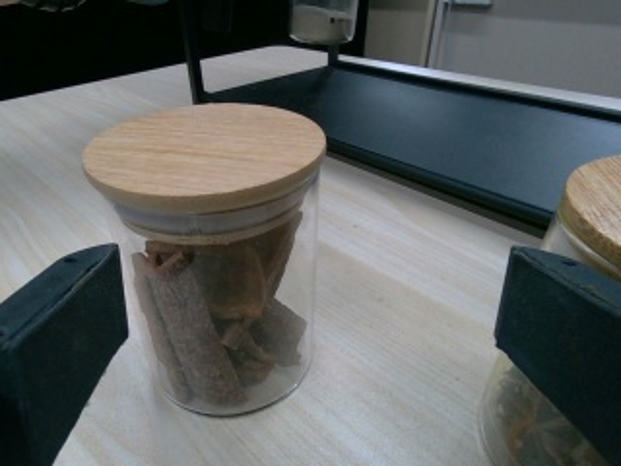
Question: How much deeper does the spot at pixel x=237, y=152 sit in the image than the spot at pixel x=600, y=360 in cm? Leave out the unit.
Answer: 4.1

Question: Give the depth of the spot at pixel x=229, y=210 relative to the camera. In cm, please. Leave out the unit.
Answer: 9.7

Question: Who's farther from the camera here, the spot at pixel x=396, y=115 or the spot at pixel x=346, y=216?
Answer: spot at pixel x=396, y=115

